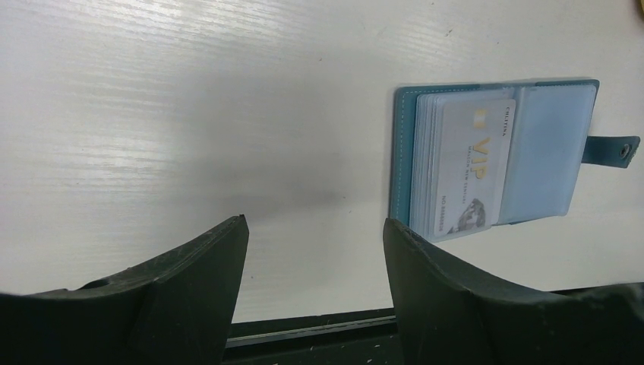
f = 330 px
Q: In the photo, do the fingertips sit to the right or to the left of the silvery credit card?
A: left
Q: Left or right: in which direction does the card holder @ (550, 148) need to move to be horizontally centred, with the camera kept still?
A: left
